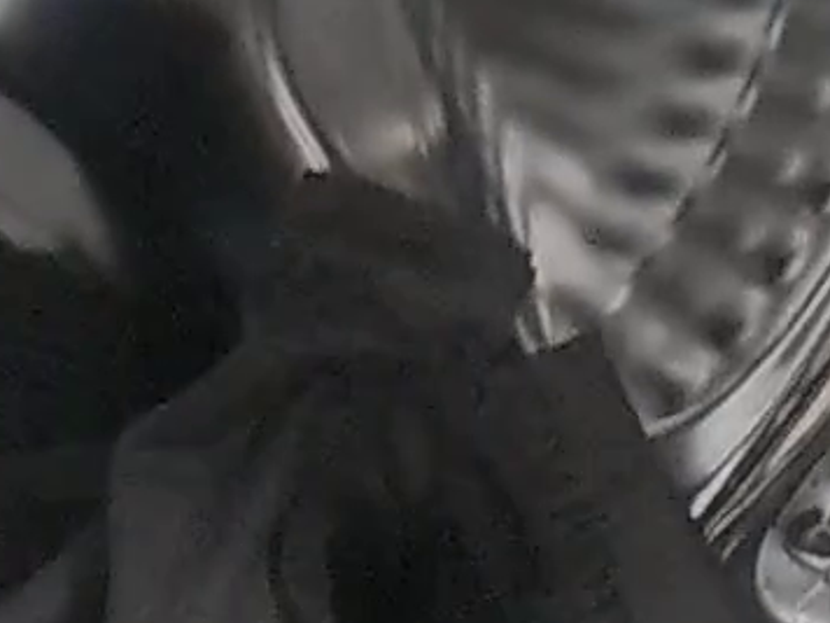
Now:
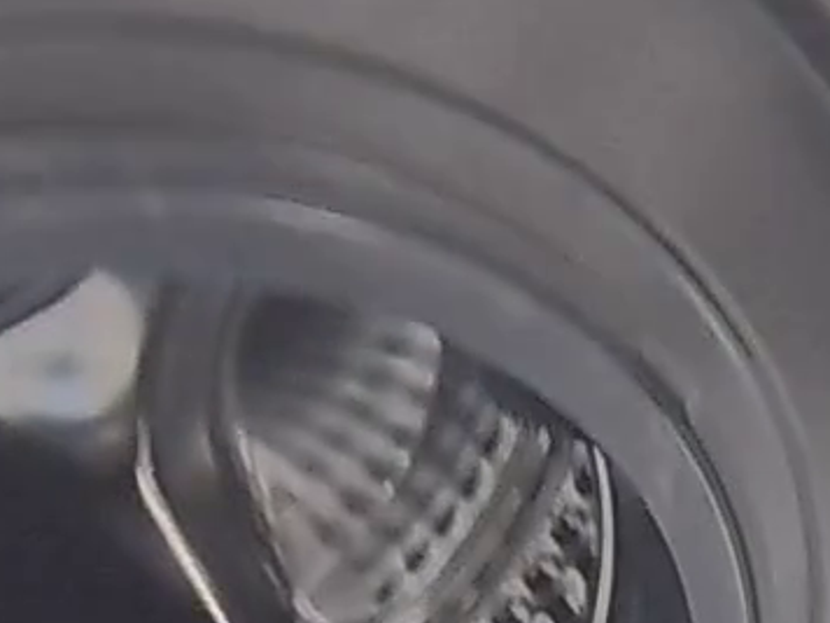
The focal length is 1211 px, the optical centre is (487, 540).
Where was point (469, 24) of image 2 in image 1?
out of view
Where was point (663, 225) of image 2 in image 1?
out of view
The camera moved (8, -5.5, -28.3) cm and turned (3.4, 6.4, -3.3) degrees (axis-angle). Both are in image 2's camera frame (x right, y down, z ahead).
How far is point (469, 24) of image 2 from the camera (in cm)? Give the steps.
Match in image 1: out of view, so can't triangulate
Depth by eye ≈ 18.9 cm
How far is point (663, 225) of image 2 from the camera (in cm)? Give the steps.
Match in image 1: out of view, so can't triangulate
Depth by eye ≈ 22.3 cm
